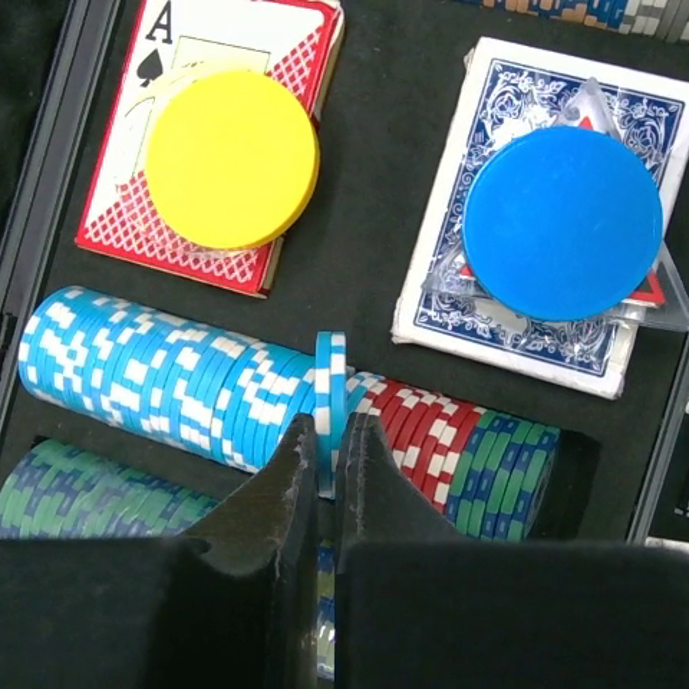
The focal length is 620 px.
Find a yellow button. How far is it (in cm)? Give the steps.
Location: (231, 158)
Edges: (210, 247), (254, 73)
Span in the image = sqrt((254 - 210)^2 + (247 - 73)^2) = 179 px
True span ≈ 5.0 cm
Distance from the camera = focal length * true span / span in the image = 620 * 5.0 / 179 = 17.3 cm
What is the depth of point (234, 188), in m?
0.170
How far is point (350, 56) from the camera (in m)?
0.190
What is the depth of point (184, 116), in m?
0.174
